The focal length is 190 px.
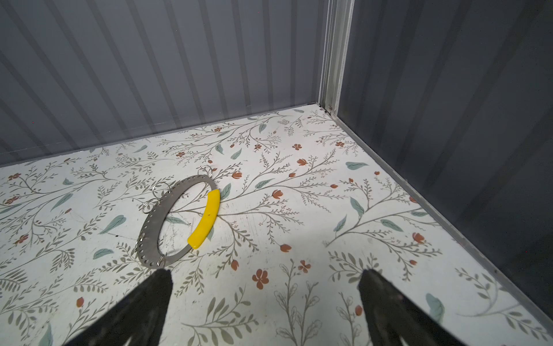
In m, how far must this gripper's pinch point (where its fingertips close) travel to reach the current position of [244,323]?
0.110

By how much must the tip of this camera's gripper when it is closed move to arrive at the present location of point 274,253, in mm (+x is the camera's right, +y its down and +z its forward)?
(10, 36, 119)

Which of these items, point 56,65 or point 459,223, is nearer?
point 459,223

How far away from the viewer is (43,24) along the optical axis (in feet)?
1.015

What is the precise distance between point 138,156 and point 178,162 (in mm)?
88

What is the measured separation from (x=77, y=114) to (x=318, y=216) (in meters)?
0.503

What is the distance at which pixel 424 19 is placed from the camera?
245 millimetres

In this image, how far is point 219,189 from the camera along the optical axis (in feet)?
0.950

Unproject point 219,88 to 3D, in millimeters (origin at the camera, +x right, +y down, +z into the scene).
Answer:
(-104, -168, 431)

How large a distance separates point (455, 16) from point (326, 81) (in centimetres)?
26.7

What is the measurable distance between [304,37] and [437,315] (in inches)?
17.88

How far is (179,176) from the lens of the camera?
31.6 centimetres

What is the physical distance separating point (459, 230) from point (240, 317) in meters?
0.287

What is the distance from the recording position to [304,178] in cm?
28.9

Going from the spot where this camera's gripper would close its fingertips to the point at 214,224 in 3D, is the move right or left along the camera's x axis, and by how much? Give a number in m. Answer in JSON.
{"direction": "left", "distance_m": 0.065}

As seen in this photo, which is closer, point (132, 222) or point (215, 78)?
point (132, 222)

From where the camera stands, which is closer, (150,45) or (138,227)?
(138,227)

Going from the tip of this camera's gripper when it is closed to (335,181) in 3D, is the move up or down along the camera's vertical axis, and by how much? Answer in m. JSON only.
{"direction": "up", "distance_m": 0.033}

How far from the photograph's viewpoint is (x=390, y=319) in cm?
8.0

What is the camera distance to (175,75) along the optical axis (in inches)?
15.56

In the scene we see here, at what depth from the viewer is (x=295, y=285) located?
0.617ft

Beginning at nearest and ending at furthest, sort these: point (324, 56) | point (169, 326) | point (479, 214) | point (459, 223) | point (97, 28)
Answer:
point (169, 326)
point (479, 214)
point (459, 223)
point (97, 28)
point (324, 56)

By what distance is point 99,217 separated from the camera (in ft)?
0.880

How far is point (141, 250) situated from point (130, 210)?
75mm

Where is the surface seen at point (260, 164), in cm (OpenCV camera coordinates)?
(-1.1, -0.6, 32.0)

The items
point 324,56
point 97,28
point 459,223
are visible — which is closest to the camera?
point 459,223

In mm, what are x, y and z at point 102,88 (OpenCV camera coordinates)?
(-321, -148, 380)
